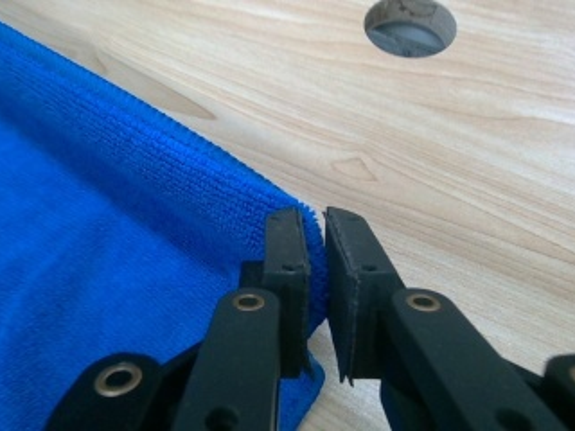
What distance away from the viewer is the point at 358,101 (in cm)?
19.6

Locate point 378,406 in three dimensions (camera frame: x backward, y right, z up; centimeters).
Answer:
(-13.8, 3.2, -6.8)

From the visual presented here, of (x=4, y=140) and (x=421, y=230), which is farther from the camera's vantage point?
(x=4, y=140)

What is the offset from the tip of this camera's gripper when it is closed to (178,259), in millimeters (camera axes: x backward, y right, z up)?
(-49, -51, -12)

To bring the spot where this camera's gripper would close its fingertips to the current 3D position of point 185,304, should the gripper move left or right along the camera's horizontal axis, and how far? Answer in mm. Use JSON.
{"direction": "left", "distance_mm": 45}

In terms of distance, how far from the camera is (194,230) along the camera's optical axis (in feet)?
0.521

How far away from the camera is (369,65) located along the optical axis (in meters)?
0.205

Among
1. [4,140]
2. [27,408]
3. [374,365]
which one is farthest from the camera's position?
[4,140]

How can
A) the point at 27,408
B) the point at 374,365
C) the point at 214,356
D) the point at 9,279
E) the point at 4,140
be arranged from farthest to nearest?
the point at 4,140 → the point at 9,279 → the point at 27,408 → the point at 374,365 → the point at 214,356

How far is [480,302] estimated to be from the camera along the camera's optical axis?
15.3cm

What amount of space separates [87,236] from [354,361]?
13.6cm

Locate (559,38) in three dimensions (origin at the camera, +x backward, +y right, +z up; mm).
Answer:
(-209, 144, 94)

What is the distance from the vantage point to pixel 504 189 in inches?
6.79

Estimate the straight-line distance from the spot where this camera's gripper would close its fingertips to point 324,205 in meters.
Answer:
0.061

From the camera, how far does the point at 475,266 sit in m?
0.159

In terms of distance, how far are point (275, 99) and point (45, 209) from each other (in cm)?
12.0

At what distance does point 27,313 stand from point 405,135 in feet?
0.587

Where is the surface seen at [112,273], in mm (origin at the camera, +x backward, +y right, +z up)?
(-160, -73, -24)

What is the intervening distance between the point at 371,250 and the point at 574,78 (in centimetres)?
18.5

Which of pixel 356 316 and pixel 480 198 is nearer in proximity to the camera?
pixel 356 316

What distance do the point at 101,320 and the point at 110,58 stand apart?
0.147 metres

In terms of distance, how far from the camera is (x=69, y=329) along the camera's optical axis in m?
0.145

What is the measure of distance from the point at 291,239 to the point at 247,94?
13.2 centimetres

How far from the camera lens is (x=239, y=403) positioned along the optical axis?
48mm

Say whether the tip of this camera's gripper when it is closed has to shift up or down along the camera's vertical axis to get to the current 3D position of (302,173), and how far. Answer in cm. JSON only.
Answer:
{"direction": "up", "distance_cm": 2.6}

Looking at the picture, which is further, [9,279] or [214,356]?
[9,279]

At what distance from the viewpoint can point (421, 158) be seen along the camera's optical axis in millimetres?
181
